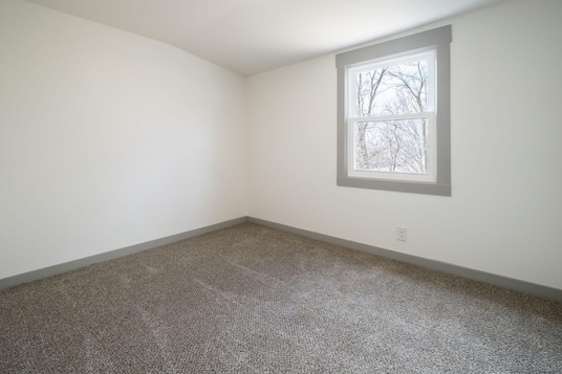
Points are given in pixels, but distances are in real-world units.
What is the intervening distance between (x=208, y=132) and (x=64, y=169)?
1.66m

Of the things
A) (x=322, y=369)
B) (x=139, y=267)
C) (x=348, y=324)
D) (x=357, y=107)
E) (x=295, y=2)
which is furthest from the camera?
(x=357, y=107)

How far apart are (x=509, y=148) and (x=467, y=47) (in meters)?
0.89

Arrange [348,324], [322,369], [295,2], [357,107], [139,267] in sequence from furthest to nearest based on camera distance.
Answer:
1. [357,107]
2. [139,267]
3. [295,2]
4. [348,324]
5. [322,369]

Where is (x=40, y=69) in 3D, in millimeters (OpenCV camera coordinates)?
(-2037, -995, 2087)

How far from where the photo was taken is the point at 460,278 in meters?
2.41

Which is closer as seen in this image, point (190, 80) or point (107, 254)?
point (107, 254)

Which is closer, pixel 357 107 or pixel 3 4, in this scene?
pixel 3 4

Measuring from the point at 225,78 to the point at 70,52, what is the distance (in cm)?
186

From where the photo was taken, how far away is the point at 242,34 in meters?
2.62

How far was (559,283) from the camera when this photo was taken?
206cm

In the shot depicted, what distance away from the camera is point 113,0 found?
2014mm

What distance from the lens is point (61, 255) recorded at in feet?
7.61

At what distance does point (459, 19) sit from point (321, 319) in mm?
2636

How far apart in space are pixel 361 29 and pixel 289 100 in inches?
48.1

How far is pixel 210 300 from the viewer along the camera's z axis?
6.51 feet

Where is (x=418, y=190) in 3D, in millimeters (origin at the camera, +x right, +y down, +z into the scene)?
(1288, 19, 2601)

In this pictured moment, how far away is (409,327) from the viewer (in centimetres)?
173

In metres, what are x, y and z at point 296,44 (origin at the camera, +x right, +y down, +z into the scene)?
(0.16, -1.56, 2.83)

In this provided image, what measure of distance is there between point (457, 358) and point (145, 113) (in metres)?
3.23

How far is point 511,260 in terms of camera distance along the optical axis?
2.22 metres

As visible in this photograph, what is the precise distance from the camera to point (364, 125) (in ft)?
9.83
